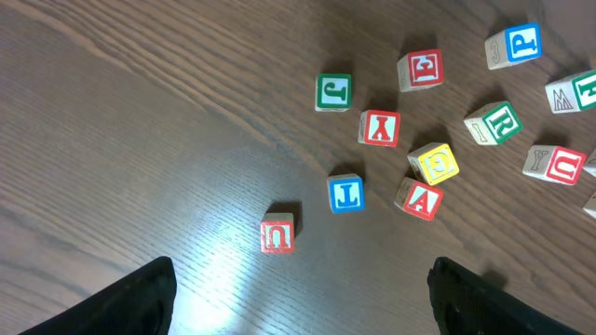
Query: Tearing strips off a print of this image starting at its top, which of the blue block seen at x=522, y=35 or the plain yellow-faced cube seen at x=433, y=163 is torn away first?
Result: The blue block.
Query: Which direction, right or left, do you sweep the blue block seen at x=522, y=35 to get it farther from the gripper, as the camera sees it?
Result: Right.
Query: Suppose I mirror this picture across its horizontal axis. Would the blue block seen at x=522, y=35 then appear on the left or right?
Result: Right.
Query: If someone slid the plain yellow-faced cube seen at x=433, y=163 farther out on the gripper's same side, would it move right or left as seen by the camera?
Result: Right.
